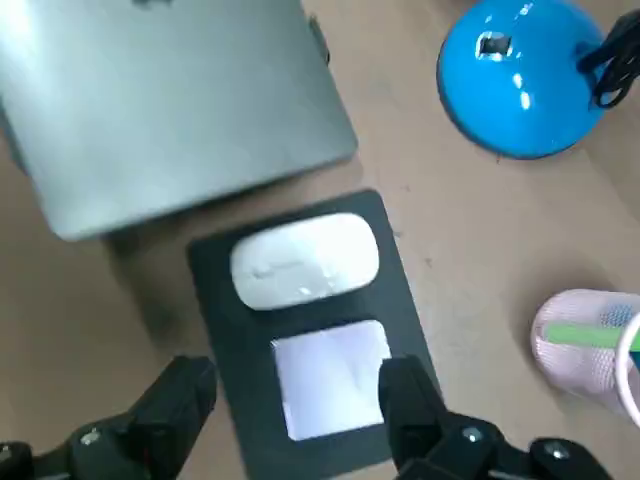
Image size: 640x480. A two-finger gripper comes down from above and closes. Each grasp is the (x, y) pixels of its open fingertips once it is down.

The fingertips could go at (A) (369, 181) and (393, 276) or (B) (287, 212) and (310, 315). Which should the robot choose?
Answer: B

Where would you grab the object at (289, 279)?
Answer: [[294, 212], [316, 312]]

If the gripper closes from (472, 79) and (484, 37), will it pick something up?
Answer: Yes

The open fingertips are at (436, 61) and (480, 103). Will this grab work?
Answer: No

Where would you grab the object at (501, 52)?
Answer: [[475, 21], [484, 98]]

